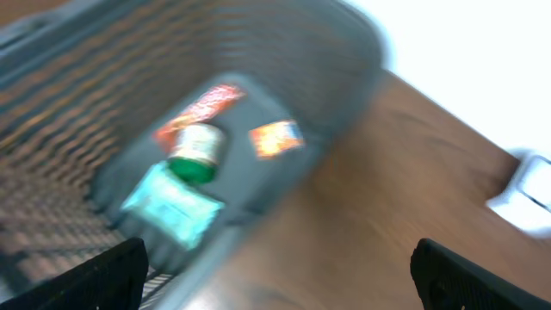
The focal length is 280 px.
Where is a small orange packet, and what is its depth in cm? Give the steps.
Position in the image: (275, 138)
Endpoints: (271, 123), (282, 154)
Span in pixels = sqrt((282 - 271)^2 + (154 - 123)^2) = 33 px
Real span: about 5.9 cm
Distance from the camera = focal length * real span / span in pixels = 280 * 5.9 / 33 = 50.1 cm
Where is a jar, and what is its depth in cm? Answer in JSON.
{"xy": [196, 153], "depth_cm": 43.3}
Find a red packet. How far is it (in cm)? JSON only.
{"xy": [205, 105], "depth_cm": 51.6}
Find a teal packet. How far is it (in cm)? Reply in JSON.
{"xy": [172, 207], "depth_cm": 43.8}
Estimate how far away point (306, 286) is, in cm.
47.2
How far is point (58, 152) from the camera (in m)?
0.372
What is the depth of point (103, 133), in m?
0.417
